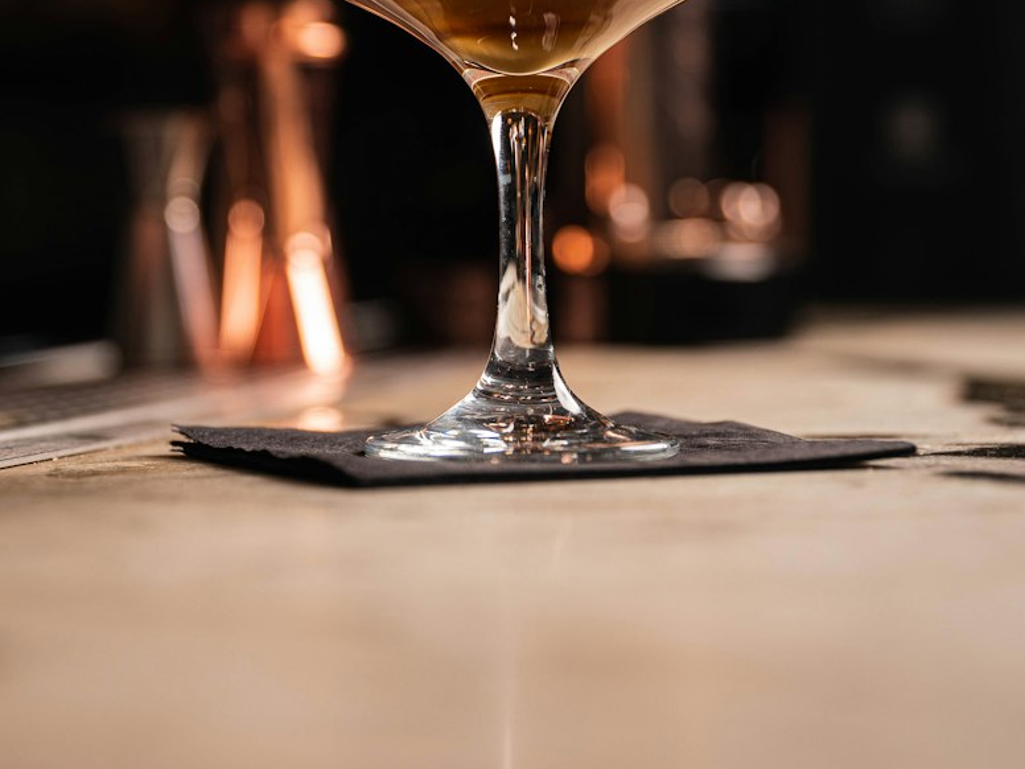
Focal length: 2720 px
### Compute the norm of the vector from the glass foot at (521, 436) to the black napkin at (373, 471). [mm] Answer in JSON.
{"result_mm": 46}

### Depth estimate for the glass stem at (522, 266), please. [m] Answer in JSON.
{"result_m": 0.538}

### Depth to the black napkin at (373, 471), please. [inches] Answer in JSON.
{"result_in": 19.3}

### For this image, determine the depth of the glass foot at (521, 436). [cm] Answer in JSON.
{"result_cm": 52.6}

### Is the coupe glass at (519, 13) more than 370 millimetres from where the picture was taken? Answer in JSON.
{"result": true}

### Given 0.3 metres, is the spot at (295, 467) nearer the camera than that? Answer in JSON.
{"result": false}

